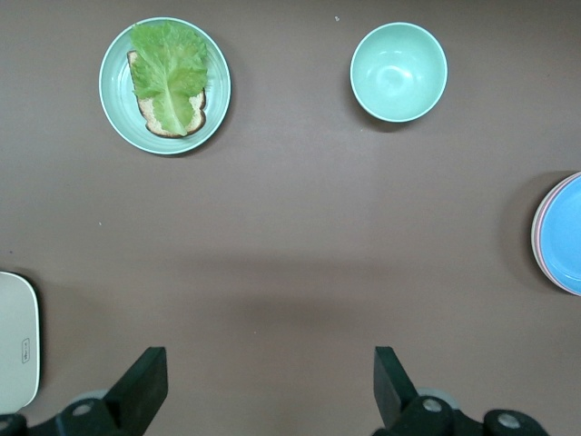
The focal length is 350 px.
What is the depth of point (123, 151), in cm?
55.9
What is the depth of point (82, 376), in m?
0.60
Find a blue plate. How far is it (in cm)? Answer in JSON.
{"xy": [566, 232], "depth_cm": 54.1}
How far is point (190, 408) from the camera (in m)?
0.59
